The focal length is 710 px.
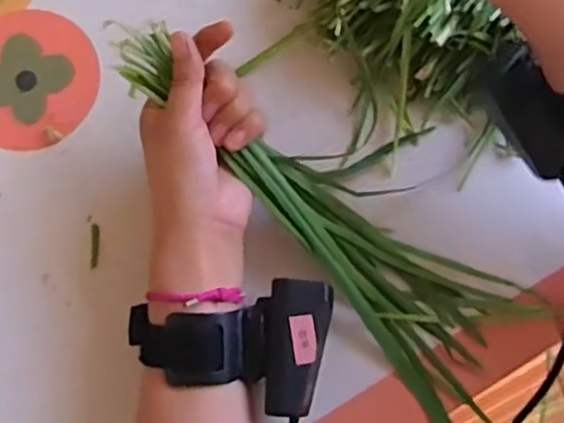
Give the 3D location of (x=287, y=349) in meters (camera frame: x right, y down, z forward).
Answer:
(0.002, 0.070, 0.373)

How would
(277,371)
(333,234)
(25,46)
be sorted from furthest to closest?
1. (25,46)
2. (333,234)
3. (277,371)

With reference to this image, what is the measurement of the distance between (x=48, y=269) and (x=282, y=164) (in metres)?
0.154

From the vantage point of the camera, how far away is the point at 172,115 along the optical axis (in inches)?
14.98

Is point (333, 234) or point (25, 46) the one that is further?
point (25, 46)

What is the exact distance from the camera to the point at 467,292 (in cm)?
43.0

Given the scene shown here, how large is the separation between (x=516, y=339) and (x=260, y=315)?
0.155 metres

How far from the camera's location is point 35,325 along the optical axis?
41.4 cm

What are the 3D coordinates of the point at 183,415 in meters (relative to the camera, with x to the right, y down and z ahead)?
(-0.050, 0.101, 0.359)

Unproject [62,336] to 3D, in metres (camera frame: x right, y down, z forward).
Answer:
(-0.129, 0.072, 0.413)

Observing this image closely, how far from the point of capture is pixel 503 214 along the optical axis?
0.443 meters

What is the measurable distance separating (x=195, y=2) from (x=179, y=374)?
250mm

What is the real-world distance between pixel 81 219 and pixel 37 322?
6.5 centimetres

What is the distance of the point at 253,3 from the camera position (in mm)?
469

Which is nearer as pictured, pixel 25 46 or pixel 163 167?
pixel 163 167

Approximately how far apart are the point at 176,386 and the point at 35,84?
0.731 ft

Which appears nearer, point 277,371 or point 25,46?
point 277,371

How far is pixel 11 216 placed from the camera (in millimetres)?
427

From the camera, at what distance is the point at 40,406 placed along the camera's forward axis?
0.405 m

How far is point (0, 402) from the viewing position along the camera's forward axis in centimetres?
40.3

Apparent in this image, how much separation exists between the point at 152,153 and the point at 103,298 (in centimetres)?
9.5

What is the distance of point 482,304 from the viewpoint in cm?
42.9

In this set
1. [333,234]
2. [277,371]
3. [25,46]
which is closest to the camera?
[277,371]
